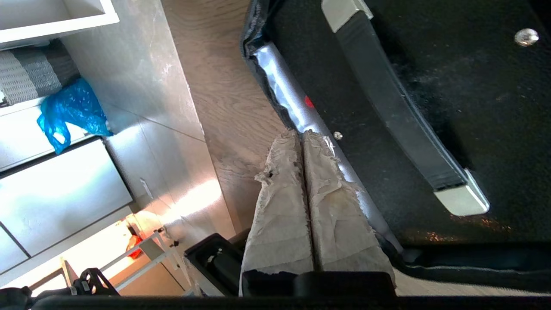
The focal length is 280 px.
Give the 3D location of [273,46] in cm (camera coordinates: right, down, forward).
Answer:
(-0.3, -10.2, 25.7)

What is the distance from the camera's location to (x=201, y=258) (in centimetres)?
53.3

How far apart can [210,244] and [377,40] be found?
50.4 cm

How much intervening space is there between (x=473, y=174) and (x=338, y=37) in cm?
13.3

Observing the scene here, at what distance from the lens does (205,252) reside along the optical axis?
549 mm

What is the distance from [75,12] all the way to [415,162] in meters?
0.849

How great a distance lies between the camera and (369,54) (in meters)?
0.189

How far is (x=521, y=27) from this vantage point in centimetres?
13.9

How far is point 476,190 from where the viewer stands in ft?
0.622

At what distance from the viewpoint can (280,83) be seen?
0.270 m

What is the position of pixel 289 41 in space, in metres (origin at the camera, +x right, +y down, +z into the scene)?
(0.011, -0.101, 0.242)

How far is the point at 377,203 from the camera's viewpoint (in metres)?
0.269

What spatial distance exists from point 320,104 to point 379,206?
0.370 feet

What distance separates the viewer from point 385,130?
8.71 inches

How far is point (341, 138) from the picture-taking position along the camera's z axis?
0.852ft

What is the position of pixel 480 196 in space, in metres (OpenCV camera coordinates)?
(0.139, 0.028, 0.190)

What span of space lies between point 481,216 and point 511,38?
122 millimetres

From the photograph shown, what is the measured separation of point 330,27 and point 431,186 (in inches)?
5.48
